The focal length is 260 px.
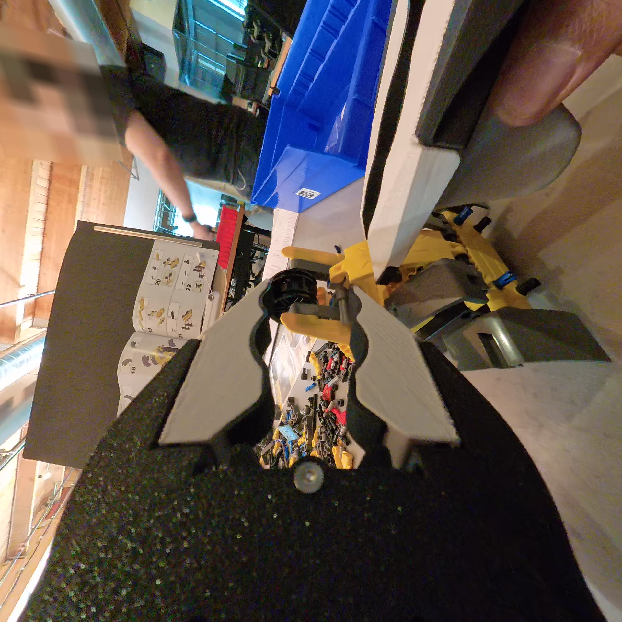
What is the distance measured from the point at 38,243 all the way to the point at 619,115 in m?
6.123

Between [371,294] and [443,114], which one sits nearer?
[443,114]

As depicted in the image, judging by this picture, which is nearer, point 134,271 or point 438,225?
point 438,225

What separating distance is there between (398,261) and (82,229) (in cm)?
62.9

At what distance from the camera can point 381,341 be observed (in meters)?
0.093

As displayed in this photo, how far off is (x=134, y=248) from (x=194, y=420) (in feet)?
1.794

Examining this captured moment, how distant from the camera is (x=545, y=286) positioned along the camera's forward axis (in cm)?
12.6

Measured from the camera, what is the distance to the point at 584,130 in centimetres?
12.3

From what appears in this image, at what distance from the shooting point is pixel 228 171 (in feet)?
4.450

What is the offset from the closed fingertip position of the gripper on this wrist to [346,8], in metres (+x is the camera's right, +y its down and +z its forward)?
(0.044, -0.355, 0.166)

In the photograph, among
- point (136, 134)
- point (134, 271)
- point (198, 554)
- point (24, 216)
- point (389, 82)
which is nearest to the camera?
point (198, 554)

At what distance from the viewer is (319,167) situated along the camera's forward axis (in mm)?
311

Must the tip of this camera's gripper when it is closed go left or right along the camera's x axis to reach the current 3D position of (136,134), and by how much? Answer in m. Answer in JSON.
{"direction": "left", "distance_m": 0.685}

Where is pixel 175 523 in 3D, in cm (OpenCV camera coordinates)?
(-2.4, 3.7, 4.6)

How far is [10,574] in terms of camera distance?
454.8 cm

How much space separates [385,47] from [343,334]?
128mm

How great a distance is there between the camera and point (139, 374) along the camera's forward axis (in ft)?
1.472

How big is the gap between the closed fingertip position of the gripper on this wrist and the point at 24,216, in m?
4.980

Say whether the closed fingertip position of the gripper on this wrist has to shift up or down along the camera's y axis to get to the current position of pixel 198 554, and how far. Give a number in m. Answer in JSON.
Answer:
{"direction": "down", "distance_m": 0.054}

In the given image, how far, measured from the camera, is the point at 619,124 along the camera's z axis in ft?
0.369

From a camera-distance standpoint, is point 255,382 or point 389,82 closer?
point 255,382

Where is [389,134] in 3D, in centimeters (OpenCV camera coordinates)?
(3.3, -7.4, 11.0)

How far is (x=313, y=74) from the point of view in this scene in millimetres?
427

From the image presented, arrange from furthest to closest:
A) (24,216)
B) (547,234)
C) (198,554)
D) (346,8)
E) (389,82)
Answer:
(24,216) → (346,8) → (547,234) → (389,82) → (198,554)

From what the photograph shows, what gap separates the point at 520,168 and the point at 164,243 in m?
0.548

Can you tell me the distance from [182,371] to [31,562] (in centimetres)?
825.2

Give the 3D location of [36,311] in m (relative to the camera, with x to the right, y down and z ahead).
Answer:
(-4.621, 0.003, 4.392)
